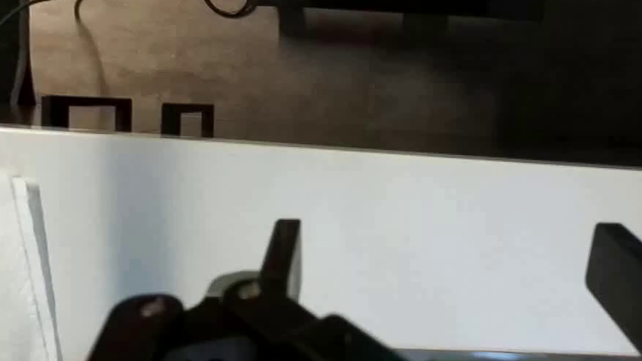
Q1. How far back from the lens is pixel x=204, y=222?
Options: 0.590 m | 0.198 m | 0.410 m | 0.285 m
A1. 0.410 m

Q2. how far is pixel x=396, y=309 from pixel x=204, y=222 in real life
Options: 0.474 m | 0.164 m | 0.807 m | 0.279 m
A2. 0.164 m

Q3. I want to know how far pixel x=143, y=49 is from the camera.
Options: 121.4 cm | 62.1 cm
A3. 121.4 cm

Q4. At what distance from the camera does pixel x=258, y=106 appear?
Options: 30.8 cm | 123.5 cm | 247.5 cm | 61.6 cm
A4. 123.5 cm

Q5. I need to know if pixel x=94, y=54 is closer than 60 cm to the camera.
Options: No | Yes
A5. No

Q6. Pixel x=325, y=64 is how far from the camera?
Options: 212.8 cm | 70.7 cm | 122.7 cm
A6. 122.7 cm

